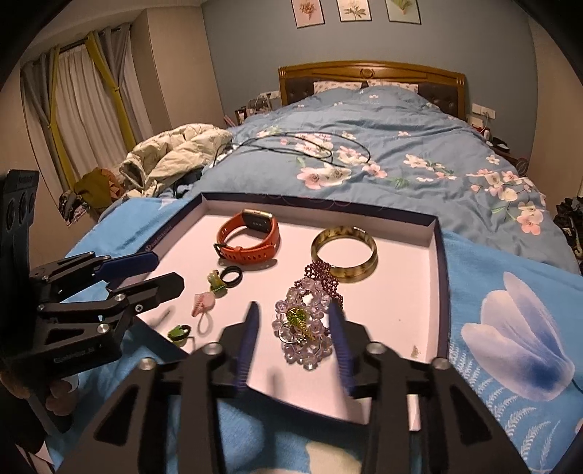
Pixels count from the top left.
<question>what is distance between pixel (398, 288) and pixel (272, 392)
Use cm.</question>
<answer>Approximately 12.7cm.</answer>
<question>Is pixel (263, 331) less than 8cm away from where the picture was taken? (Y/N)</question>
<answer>N.</answer>
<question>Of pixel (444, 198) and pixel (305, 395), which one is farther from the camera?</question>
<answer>Pixel (444, 198).</answer>
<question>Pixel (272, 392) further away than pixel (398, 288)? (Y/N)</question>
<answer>N.</answer>
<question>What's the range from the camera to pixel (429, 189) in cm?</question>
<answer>Approximately 47.7cm.</answer>
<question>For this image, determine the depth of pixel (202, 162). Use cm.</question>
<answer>Approximately 76.3cm.</answer>
